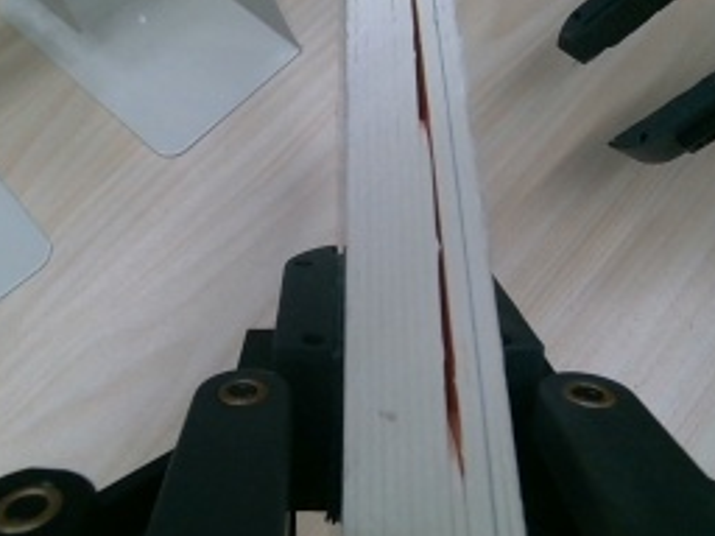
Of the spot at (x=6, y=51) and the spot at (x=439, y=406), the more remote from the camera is the spot at (x=6, y=51).
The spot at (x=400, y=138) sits four inches from the camera.
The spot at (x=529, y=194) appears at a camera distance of ten inches.
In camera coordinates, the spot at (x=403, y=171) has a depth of four inches.
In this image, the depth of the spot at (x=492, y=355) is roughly three inches.
